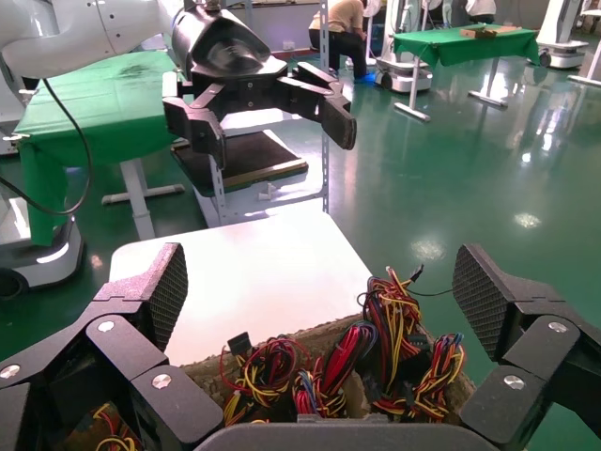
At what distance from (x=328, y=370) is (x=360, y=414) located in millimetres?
52

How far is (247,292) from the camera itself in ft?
3.026

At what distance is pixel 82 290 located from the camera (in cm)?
198.0

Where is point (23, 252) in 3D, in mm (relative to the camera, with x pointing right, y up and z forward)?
(-1253, -121, 1809)

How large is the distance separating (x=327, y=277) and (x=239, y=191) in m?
0.939

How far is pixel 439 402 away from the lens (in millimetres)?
399

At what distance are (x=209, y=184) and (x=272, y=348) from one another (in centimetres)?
145.8

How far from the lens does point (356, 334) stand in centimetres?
42.5

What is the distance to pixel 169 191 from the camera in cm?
263.3

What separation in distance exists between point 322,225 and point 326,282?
23.7 centimetres

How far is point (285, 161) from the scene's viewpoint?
6.338 feet

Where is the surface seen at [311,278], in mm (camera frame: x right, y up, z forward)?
(25, -124, 960)

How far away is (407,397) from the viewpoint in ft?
1.293

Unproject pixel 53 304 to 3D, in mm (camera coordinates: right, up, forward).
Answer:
(-1173, -376, 1900)

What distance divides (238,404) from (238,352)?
5.2 cm

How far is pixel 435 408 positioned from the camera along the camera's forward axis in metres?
0.392

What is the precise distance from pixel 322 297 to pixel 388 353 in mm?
485

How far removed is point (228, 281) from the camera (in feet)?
3.138
